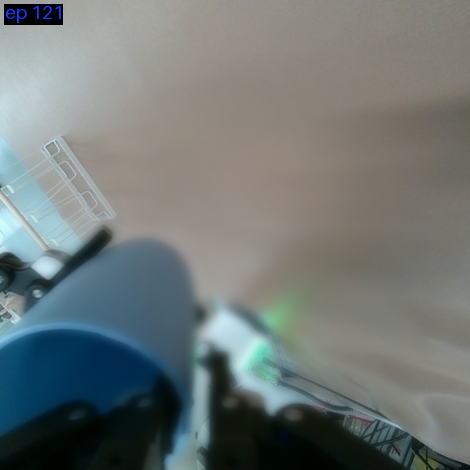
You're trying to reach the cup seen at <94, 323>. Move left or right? Left
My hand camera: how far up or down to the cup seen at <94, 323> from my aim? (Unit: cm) Up 4.0 centimetres
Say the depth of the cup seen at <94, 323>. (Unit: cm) 11.1 centimetres
